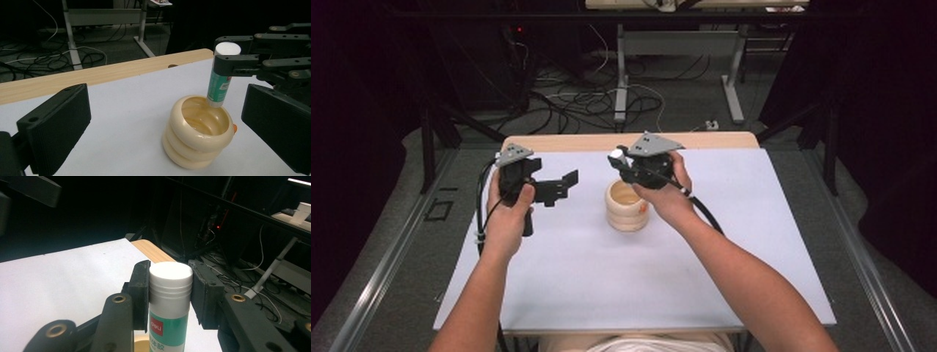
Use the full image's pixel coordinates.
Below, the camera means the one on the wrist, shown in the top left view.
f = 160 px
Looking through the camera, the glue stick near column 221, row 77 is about 17.9 centimetres away.
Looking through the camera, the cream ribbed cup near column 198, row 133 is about 22.4 centimetres away.
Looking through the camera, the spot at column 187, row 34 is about 139.2 centimetres away.
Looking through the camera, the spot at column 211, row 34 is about 134.2 centimetres away.
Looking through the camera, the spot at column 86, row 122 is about 8.7 centimetres away.
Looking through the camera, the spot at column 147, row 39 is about 198.1 centimetres away.
